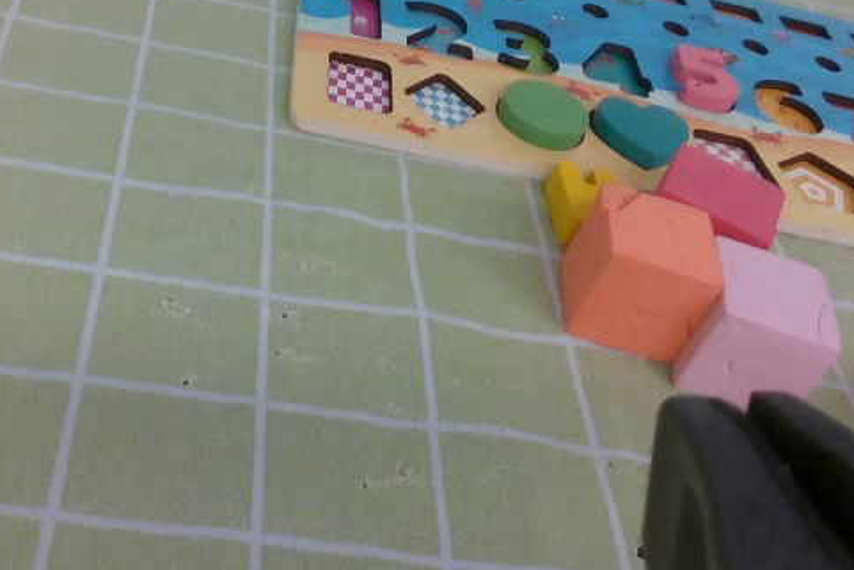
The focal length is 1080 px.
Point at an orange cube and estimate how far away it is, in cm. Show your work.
Position in the image: (641, 274)
Opposite edges: (565, 250), (718, 297)
Apparent size = √((718 - 565)² + (297 - 250)²) = 160 px
True size ≈ 5.0 cm
Distance from the camera = focal length × true size / apparent size = 1080 × 5.0 / 160 = 33.8 cm
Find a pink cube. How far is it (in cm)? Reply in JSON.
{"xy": [769, 332], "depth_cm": 30.4}
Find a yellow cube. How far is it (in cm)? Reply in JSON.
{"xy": [570, 194], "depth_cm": 36.3}
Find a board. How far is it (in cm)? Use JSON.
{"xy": [425, 16], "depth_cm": 44.5}
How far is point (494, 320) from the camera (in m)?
0.326
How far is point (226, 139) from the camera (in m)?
0.361
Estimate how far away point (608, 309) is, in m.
0.321
